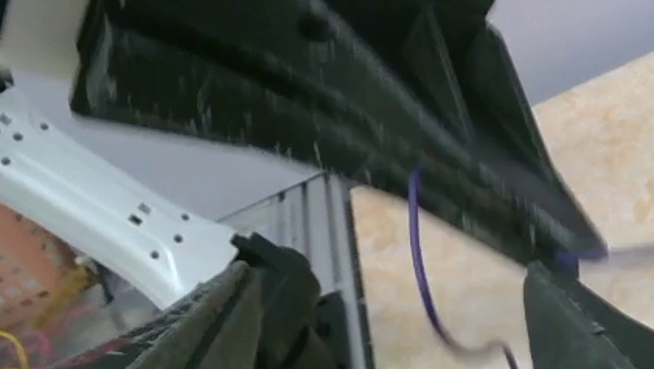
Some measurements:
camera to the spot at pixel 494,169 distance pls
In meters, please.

Approx. 0.152 meters.

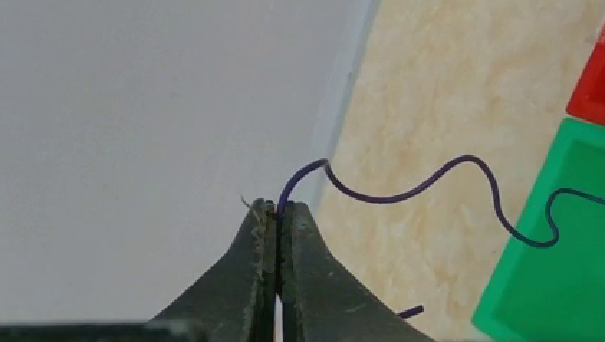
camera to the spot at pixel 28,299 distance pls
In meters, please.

Approx. 0.479 meters.

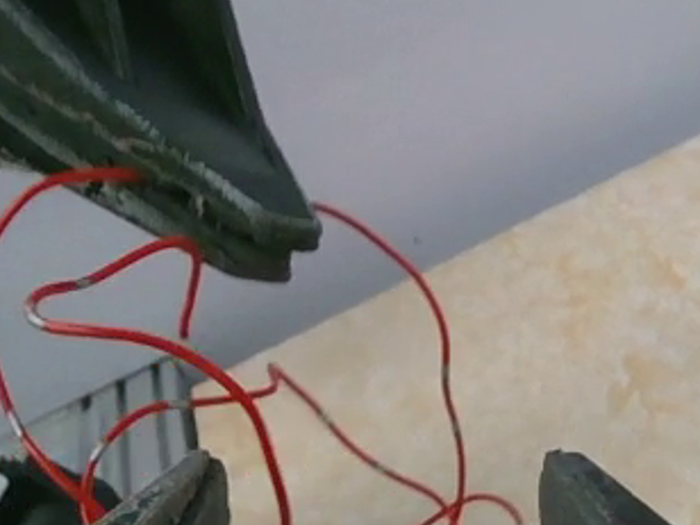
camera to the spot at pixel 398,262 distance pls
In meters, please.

Approx. 0.766 meters.

